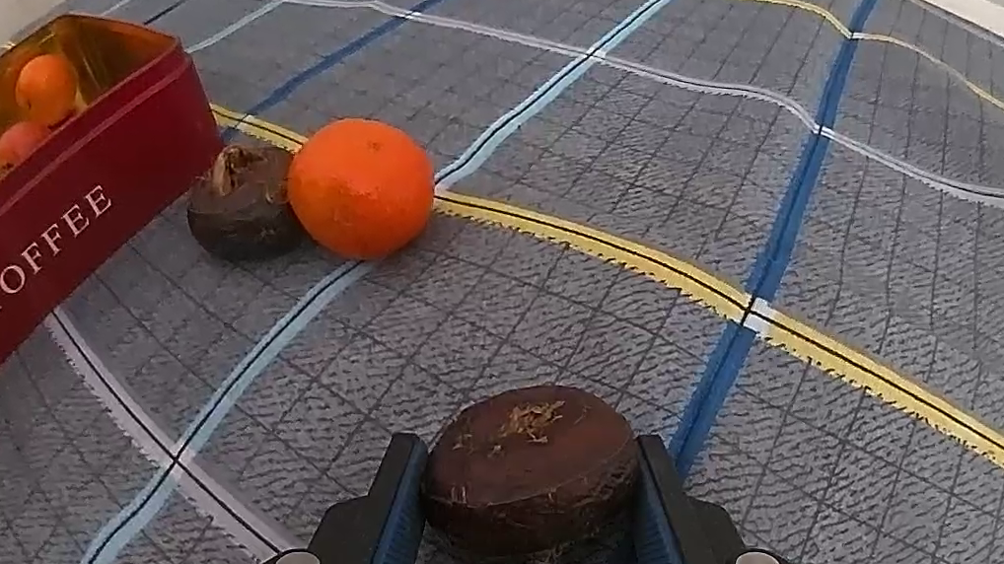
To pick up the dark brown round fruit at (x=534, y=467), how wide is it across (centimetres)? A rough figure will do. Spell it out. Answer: four centimetres
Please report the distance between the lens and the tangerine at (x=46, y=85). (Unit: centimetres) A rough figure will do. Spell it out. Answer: twenty-three centimetres
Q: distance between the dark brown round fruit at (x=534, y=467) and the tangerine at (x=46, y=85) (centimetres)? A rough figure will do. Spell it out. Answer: thirty-one centimetres
